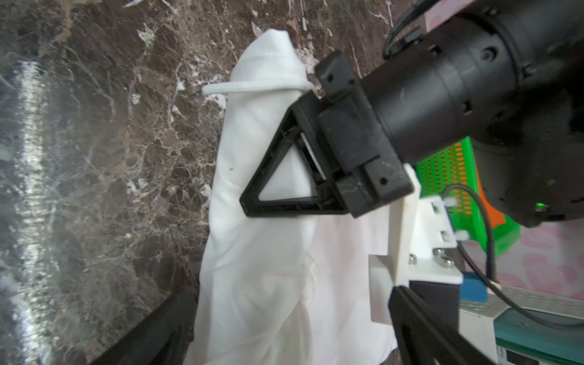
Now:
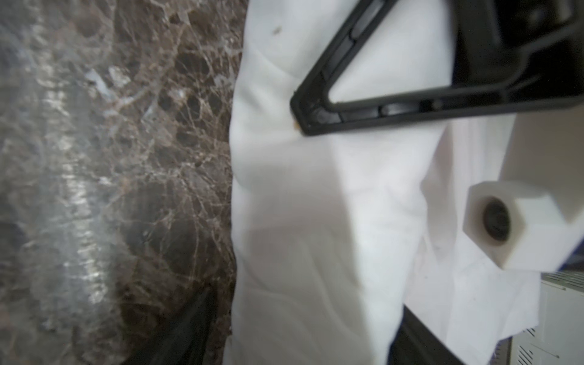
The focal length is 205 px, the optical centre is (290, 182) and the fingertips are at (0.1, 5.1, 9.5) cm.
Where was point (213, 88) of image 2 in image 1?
[191, 184]
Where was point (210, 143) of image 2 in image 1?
[186, 213]
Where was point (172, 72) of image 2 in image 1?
[169, 178]
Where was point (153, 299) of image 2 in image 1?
[145, 305]
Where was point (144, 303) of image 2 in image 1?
[139, 307]
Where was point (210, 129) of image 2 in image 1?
[187, 205]
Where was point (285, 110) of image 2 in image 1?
[237, 203]
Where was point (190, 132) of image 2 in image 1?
[176, 208]
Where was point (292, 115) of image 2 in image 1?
[240, 206]
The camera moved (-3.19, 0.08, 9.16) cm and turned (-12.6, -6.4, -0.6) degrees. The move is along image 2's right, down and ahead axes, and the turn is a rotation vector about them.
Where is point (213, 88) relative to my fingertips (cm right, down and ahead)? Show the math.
Same point in image 1: (191, 184)
Lens distortion: small, but non-square pixels can throw off triangulation
Depth ≈ 9.5 cm
Right of the camera ≈ -3.6 cm
Down from the camera ≈ -4.1 cm
From the fingertips = (right, down, depth) - fingertips = (-3.6, -4.1, 9.5) - (0.1, 5.1, 9.5) = (-3.7, -9.2, 0.0) cm
Would closing now pinch that exact spot? no
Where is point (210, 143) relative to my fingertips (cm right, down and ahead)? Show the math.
Same point in image 1: (186, 213)
Lens distortion: small, but non-square pixels can throw off triangulation
Depth ≈ 9.6 cm
Right of the camera = (x - centre x) × depth / focal length = (210 - 290) × 9.6 / 205 = -3.7 cm
Down from the camera = (y - centre y) × depth / focal length = (143 - 182) × 9.6 / 205 = -1.8 cm
From the fingertips = (right, down, depth) - fingertips = (-3.7, -1.8, 9.6) - (0.1, 5.1, 9.5) = (-3.8, -6.9, 0.1) cm
Would closing now pinch that exact spot? no
